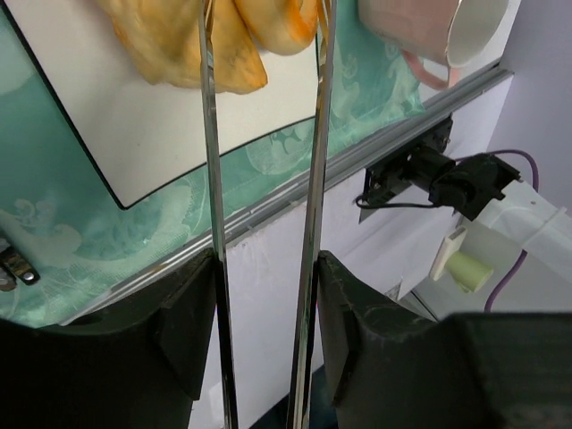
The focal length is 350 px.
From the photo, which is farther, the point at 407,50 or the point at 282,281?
the point at 282,281

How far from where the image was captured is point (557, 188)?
69.0cm

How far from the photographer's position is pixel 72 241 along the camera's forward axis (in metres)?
0.289

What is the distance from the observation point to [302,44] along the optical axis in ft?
0.802

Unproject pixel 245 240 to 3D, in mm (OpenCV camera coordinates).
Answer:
(-41, 28, 427)

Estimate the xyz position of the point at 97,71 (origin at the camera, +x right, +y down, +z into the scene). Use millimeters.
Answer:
(-116, -94, 222)

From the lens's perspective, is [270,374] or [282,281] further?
[270,374]

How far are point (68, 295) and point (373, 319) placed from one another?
32.2cm

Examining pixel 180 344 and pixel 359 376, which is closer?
pixel 359 376

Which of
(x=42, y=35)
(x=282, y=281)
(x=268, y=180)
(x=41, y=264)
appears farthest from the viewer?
(x=282, y=281)

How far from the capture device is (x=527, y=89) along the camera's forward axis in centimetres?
63.4

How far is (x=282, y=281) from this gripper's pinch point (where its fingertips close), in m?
0.398

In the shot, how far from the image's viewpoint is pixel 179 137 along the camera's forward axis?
283 millimetres

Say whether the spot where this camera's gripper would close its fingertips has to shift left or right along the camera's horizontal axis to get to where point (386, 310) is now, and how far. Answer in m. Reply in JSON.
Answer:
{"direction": "right", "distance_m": 0.031}

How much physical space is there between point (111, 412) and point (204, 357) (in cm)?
6.2

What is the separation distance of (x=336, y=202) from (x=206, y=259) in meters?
0.397

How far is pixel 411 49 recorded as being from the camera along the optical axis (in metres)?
0.311

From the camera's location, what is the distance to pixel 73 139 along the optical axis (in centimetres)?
24.6

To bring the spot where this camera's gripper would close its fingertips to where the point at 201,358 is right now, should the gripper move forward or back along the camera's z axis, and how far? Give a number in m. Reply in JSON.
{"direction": "back", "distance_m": 0.029}

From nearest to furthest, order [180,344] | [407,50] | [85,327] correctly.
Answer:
1. [85,327]
2. [180,344]
3. [407,50]

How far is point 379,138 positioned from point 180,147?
1.006 feet

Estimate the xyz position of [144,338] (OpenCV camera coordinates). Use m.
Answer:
(-0.027, 0.024, 0.071)

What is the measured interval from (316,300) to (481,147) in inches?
30.00

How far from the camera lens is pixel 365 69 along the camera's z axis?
386mm

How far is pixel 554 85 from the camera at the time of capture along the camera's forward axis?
0.601 meters

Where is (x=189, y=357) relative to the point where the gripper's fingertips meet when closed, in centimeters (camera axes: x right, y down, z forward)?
(-2.1, 2.5, -4.6)

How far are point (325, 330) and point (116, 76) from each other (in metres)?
0.213
